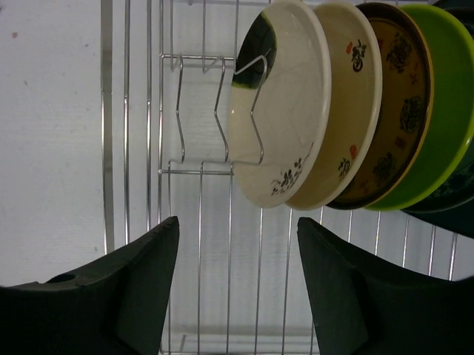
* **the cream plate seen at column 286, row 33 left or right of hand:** right
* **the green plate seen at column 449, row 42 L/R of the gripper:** right
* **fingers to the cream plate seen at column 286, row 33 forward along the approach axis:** 0.13 m
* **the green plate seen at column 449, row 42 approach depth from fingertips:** 0.09 m
